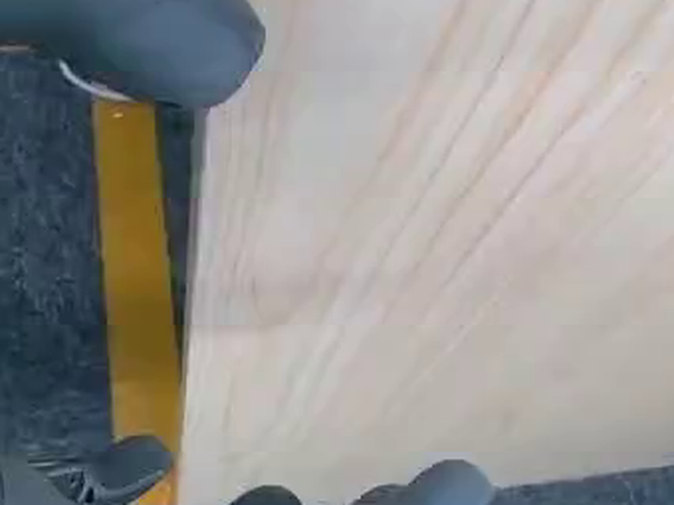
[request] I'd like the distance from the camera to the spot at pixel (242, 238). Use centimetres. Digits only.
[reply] 22.7
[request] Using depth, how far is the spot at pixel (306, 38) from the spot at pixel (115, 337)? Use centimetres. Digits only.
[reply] 63.2
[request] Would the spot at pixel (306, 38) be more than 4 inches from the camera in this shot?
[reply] yes
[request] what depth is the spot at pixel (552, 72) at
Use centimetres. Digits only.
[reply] 18.6
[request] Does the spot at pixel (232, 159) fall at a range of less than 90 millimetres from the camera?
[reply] no
